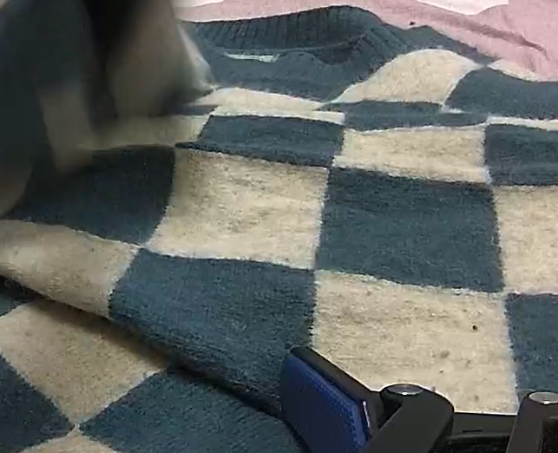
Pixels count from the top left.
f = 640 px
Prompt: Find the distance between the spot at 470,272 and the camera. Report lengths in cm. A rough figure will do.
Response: 17 centimetres.

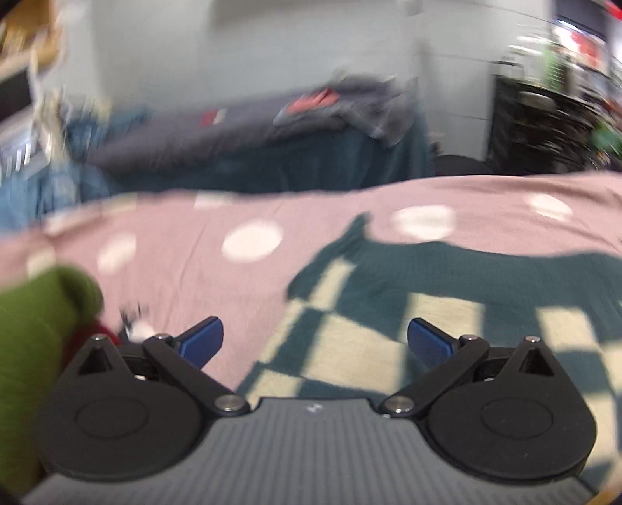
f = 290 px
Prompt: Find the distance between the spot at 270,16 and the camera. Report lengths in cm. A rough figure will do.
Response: 105 centimetres.

